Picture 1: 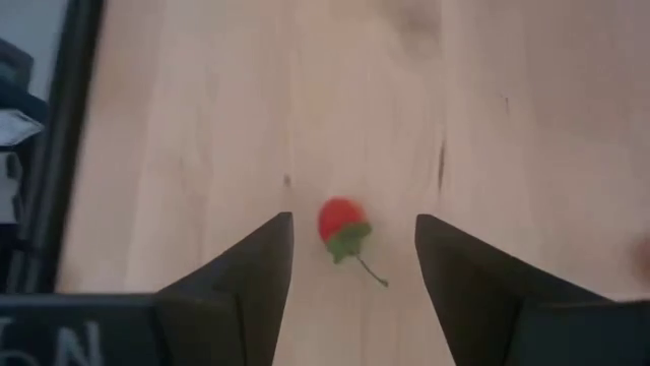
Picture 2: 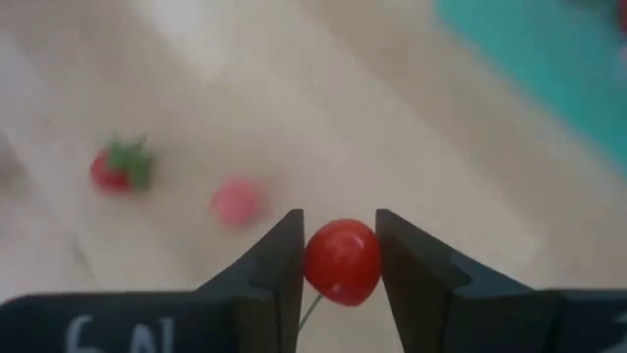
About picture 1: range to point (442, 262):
9 centimeters
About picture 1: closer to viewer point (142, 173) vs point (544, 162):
point (544, 162)
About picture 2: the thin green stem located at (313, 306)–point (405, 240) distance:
14 centimeters
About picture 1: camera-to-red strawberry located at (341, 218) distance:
17 centimeters
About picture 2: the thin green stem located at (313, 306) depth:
20 centimeters
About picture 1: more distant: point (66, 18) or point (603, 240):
point (66, 18)
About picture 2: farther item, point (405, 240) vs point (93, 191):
point (93, 191)
